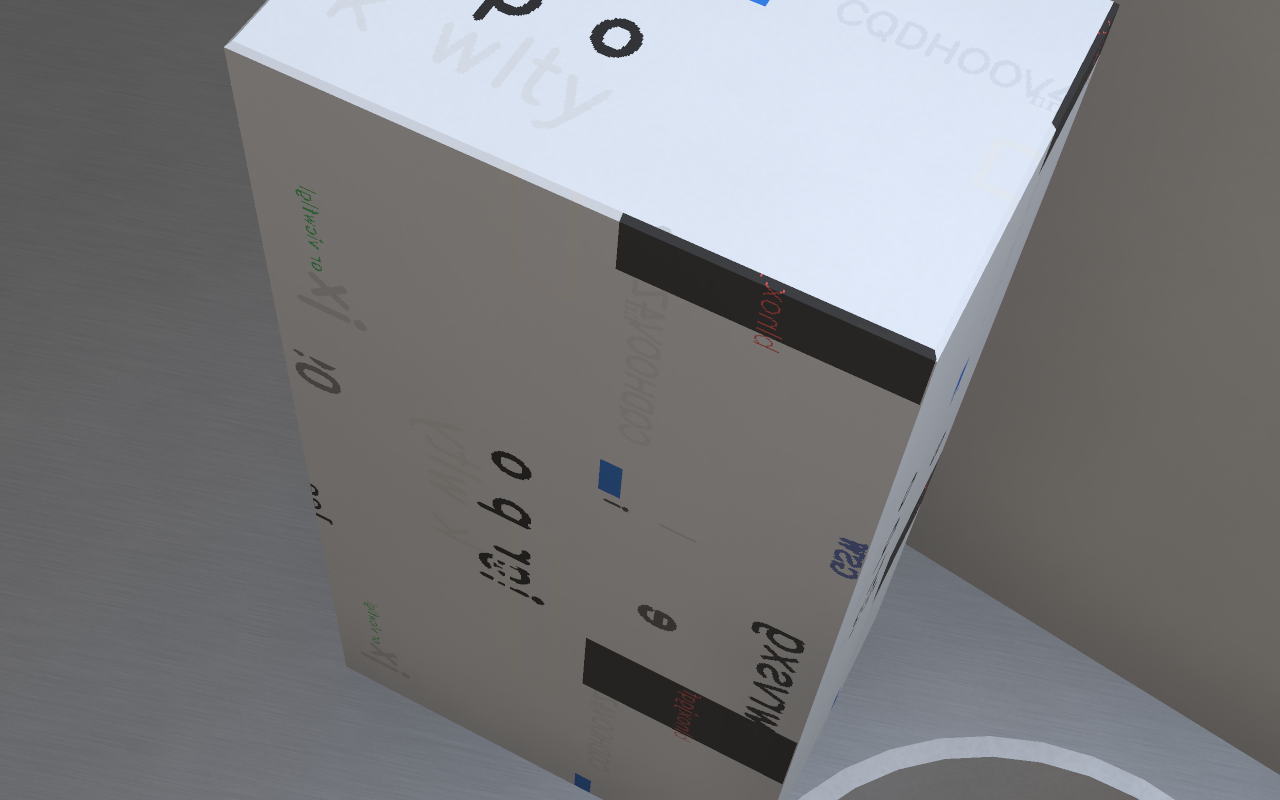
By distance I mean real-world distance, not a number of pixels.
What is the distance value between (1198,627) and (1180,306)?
8.6 cm

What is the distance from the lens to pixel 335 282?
23.7 centimetres

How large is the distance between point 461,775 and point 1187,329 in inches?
6.51

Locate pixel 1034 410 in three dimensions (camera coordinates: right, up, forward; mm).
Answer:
(73, -2, 321)

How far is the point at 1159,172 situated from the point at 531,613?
12.4cm

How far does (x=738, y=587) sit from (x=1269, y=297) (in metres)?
0.10

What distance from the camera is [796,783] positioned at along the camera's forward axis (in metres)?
0.35

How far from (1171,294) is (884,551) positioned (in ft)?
0.21

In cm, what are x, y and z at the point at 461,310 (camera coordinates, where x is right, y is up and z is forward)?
(-2.3, 1.2, 22.7)

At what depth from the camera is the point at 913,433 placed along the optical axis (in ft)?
0.67

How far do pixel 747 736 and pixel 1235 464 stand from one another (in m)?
0.10

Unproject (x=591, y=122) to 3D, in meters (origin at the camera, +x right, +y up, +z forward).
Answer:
(-0.006, 0.033, 0.203)

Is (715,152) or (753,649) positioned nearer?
(715,152)

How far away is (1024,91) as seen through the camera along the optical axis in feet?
0.69

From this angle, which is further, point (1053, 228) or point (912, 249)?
point (1053, 228)

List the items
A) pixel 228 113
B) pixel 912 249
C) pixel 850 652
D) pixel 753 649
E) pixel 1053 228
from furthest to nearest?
pixel 228 113, pixel 850 652, pixel 1053 228, pixel 753 649, pixel 912 249

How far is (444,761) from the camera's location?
0.35 metres

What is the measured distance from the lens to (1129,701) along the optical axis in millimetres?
364

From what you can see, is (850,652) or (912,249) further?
(850,652)

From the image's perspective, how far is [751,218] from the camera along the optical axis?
0.644 feet

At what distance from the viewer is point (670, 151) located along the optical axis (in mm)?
201

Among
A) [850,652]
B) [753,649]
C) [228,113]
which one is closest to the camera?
[753,649]

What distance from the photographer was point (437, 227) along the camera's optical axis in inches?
8.45
